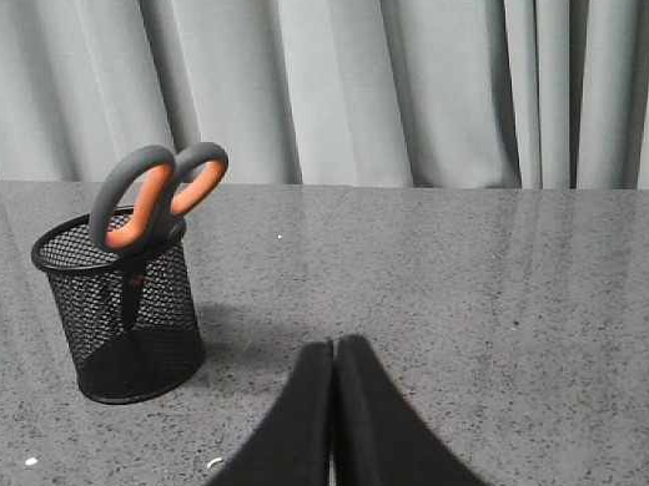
Query: Does the surface at (266, 46) lie beyond 200 cm of the camera? Reply YES or NO.
Result: NO.
Query: Is the camera more than 50 cm away from the surface at (242, 97)? Reply YES or NO.
Result: YES.
Query: Say the depth of the surface at (107, 300).
Result: 35.7 cm.
Query: What's the distance to the surface at (142, 18) from the camera position?
Result: 70.1 cm.
